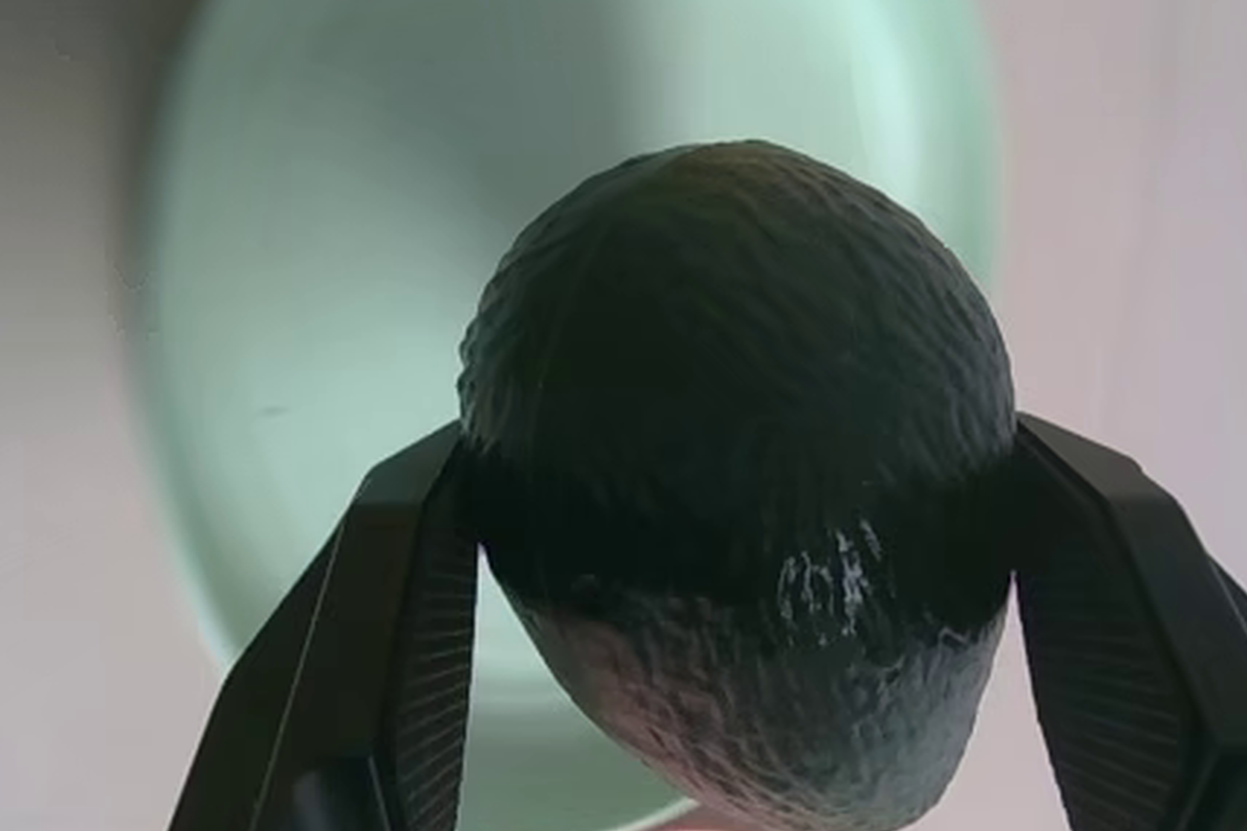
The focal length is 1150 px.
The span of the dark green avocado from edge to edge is 5.0 centimeters.
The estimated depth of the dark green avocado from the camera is 9.6 centimeters.
